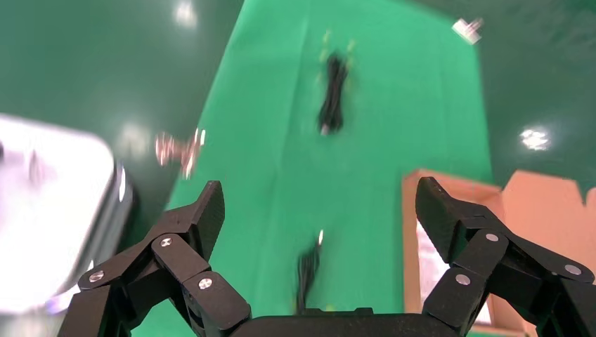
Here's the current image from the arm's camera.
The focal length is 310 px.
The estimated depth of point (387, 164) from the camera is 57 cm.
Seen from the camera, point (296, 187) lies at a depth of 50 cm.
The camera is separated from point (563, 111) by 80 cm.
